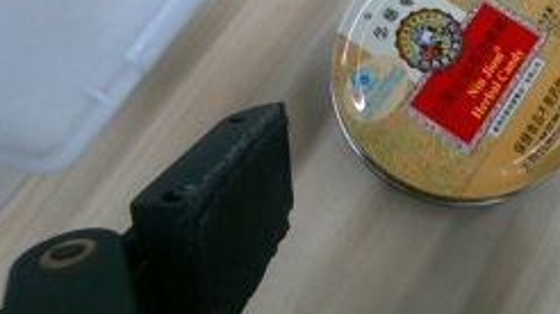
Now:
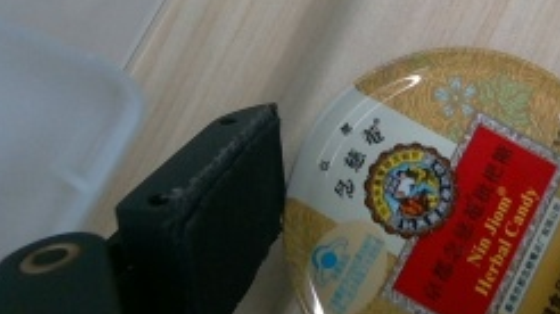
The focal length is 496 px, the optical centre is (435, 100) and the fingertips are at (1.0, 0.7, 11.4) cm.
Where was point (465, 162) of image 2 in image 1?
[472, 26]
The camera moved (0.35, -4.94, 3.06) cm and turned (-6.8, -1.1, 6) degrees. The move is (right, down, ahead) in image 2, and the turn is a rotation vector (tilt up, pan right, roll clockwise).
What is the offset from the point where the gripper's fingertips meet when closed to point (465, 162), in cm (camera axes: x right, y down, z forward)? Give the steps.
In image 1: (472, 26)
Lens distortion: small
With the camera's turn undone = (472, 26) rotated by (6.8, 1.1, -6) degrees = (471, -40)
Shift in y = -40 - 162 = -202 px
Pixels from centre = -40 - 100 = -140 px
Depth = (focal length * move down - pixels from centre * move ahead) / shift = (496 * (-4.94) - (-140) * 3.06) / (-202) = (-2450.24 - (-428.4)) / (-202) = -2021.84 / (-202) = 10.0 cm
Right of the camera = (x - centre x) * depth / focal length = (465 - 435) * 10.0 / 496 = 0.6 cm
Down from the camera = (y - centre y) * depth / focal length = (162 - 100) * 10.0 / 496 = 1.2 cm
From the fingertips = (right, down, depth) - fingertips = (0.6, 1.2, 10.0) - (1.0, 0.7, 11.4) = (-0.4, 0.5, -1.4) cm
Between the fingers? yes
